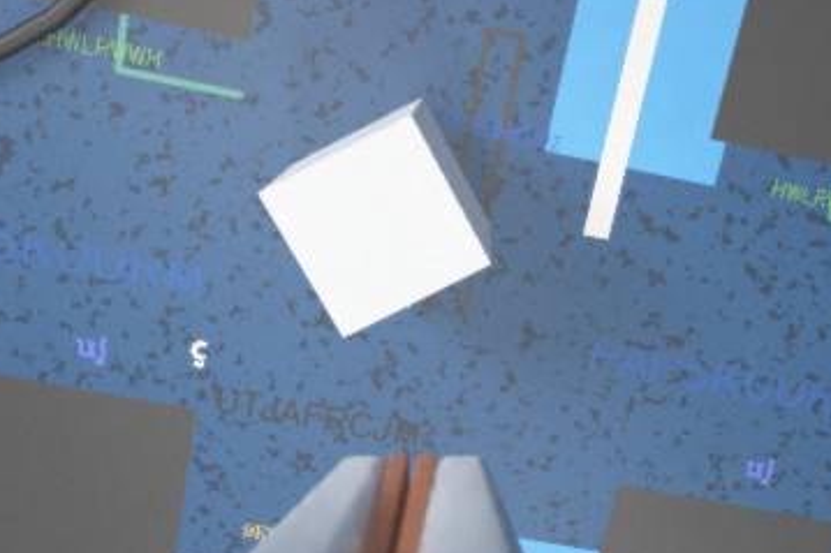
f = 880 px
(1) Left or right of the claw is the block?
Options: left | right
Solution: left
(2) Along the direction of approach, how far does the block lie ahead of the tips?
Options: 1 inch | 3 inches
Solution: 3 inches
